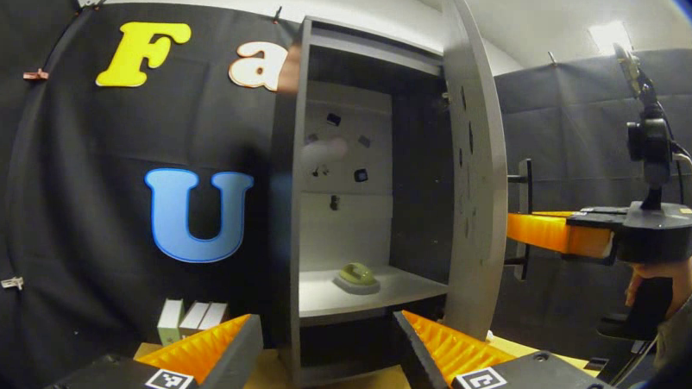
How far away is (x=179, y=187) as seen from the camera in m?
0.704

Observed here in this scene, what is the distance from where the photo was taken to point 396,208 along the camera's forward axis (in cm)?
82.5

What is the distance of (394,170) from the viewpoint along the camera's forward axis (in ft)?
2.762

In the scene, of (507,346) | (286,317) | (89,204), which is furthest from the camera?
(507,346)

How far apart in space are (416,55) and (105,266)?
3.536 feet

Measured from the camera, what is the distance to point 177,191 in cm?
70.0

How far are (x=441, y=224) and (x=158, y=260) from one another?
78.5 cm

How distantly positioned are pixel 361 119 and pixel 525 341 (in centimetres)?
132.1

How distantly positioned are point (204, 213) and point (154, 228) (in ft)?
0.540

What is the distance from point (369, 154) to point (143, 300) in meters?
0.870

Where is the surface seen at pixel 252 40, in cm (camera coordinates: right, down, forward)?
(-33.9, -65.1, 83.9)

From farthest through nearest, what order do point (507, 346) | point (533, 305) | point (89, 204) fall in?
point (533, 305) → point (507, 346) → point (89, 204)

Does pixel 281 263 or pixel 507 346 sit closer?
pixel 281 263

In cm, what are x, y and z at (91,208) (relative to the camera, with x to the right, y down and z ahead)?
(-72.4, 5.4, 53.9)

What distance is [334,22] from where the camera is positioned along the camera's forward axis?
19.28 inches

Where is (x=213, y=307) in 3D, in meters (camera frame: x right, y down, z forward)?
(-0.304, 0.306, 0.545)

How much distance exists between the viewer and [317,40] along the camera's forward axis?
48.7 centimetres

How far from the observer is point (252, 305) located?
79.8 centimetres

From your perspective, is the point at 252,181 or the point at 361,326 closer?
the point at 361,326

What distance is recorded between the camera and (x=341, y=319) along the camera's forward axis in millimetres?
706

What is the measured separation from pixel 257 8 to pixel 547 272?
1.789 meters

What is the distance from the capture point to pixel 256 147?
0.841 metres
